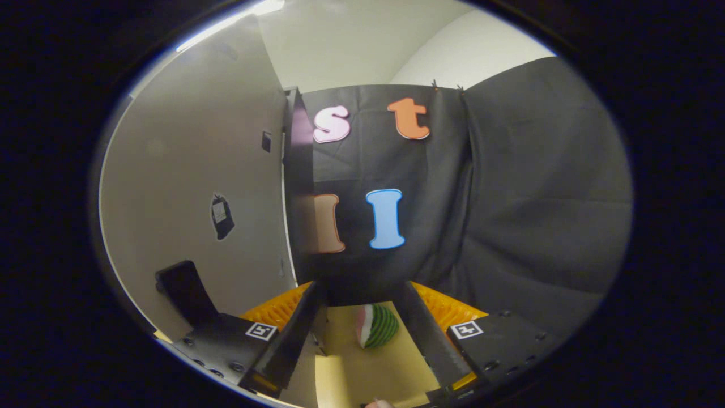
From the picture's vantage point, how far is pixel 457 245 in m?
1.05

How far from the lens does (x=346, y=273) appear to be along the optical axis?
3.551 feet

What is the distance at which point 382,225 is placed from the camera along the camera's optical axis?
103.3 cm

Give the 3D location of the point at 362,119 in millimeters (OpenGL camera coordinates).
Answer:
(-26, 614, -958)

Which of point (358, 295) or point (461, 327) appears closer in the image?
point (461, 327)

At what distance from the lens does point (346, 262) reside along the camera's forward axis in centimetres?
107.2

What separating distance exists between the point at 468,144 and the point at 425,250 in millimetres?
789

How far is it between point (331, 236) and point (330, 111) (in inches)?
33.84

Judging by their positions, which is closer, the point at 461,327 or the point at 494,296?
the point at 461,327

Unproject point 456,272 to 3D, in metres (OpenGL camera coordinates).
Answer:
(0.596, -0.465, -1.076)

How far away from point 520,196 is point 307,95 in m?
1.41

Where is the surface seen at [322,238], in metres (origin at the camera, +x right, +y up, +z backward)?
(-0.256, -0.178, -1.018)

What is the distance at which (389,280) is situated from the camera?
1081mm

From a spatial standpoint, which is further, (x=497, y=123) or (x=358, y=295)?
(x=358, y=295)

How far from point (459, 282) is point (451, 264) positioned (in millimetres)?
166

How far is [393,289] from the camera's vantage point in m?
1.09

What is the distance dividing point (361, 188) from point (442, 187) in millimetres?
454

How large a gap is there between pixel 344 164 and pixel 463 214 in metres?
0.78

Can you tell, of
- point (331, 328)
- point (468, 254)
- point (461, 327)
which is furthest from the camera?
point (468, 254)

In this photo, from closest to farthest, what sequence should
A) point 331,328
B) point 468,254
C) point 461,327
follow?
1. point 461,327
2. point 331,328
3. point 468,254

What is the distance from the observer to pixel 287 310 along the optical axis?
0.10 metres

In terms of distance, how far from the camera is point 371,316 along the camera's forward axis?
0.72m

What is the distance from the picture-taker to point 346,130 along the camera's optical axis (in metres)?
0.98
